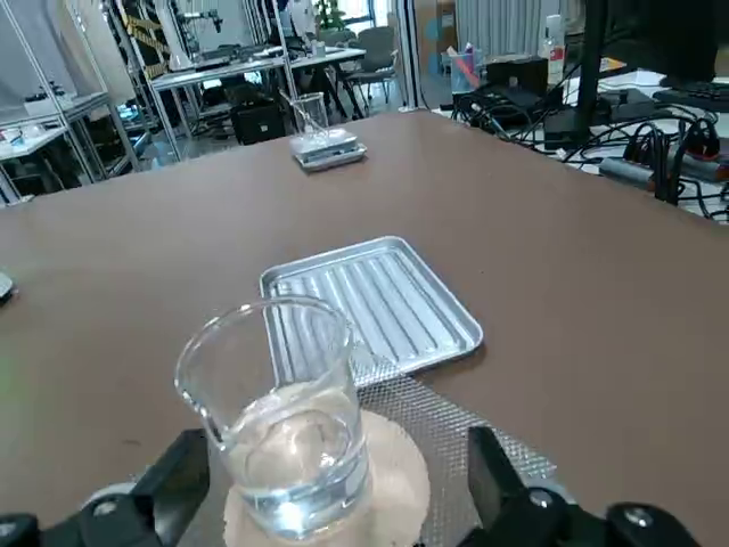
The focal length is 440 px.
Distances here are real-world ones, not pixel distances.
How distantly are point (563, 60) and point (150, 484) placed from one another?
135.9cm

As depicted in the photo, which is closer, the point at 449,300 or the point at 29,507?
the point at 29,507

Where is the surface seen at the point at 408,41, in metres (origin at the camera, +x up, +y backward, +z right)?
(0.667, -1.251, 0.121)

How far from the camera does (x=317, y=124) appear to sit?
105.3 centimetres

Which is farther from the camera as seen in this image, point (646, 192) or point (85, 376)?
point (646, 192)

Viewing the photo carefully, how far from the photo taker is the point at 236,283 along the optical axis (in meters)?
0.596

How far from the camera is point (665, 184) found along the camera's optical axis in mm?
616

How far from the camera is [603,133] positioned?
873 mm

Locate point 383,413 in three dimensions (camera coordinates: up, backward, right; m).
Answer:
(-0.114, -0.366, 0.014)

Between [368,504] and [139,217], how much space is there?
887 mm

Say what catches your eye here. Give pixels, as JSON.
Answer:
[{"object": "beaker", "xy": [286, 417]}]

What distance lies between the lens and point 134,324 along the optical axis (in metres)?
0.548

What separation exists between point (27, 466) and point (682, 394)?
541mm

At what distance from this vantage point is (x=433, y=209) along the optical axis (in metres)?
0.701

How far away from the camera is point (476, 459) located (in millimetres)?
124

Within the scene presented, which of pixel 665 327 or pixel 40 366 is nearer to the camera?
pixel 665 327

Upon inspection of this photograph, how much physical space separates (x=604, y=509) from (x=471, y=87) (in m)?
1.190

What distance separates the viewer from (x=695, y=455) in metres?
0.295
